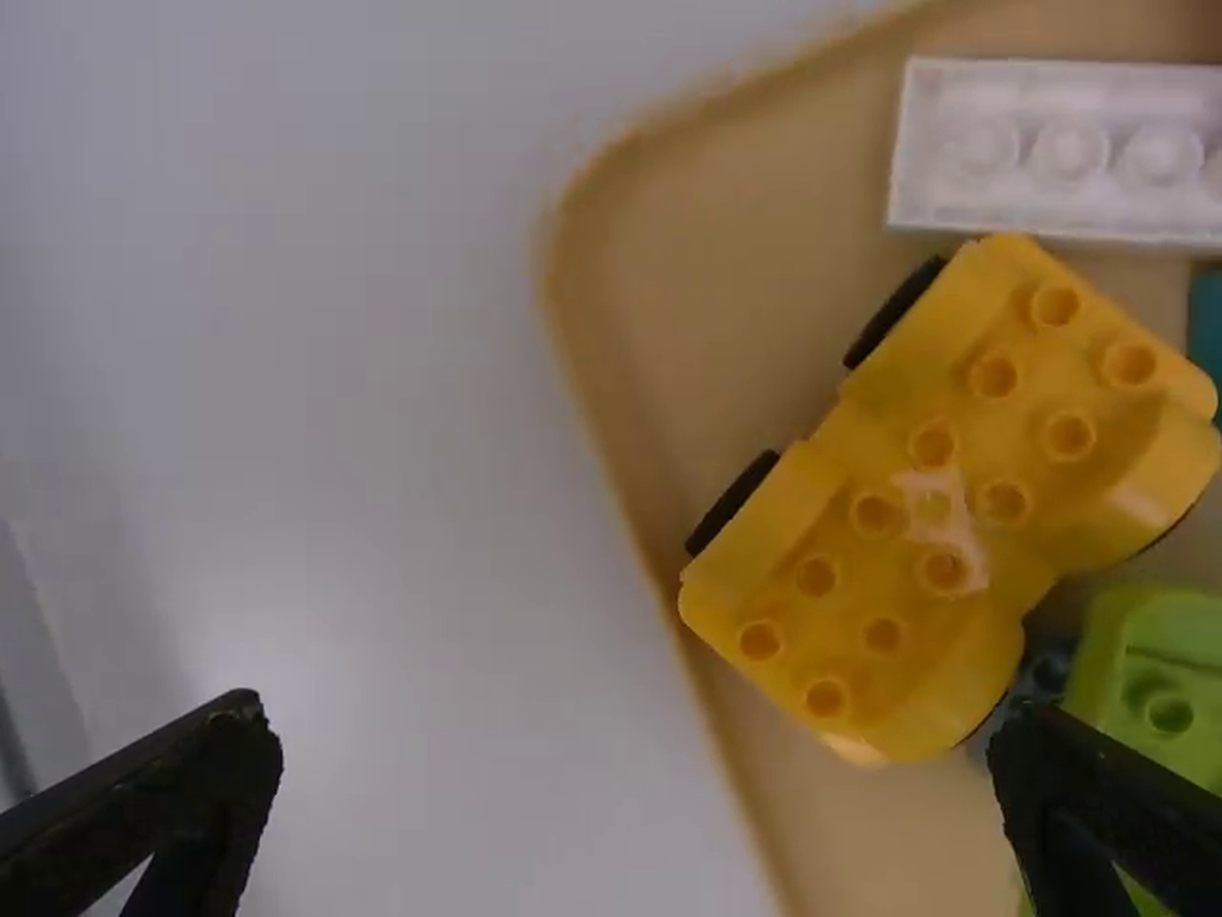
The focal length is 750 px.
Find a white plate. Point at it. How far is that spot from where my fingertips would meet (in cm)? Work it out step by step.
Where the fingertips would meet: at (631, 736), depth ~ 9.5 cm
White plate: at (1051, 149), depth ~ 14.5 cm
Forward = object depth - fingertip depth = 14.5 - 9.5 = 5.0 cm
Right of the fingertips ~ 8.3 cm
Down from the fingertips ~ -9.6 cm
Total distance = sqrt(forward**2 + right**2 + down**2) = sqrt(5.0**2 + 8.3**2 + (-9.6)**2) = 13.6 cm
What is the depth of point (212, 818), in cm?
8.2
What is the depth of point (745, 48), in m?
0.163
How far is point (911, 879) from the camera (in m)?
0.164
